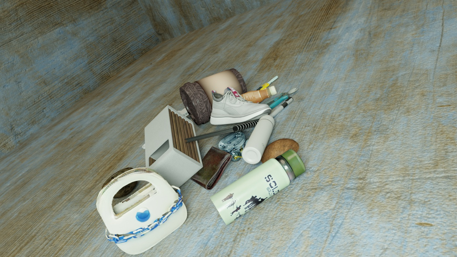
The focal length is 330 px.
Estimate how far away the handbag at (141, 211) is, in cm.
79.4
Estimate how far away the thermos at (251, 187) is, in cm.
77.7
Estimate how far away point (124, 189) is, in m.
1.063
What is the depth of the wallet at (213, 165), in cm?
94.9
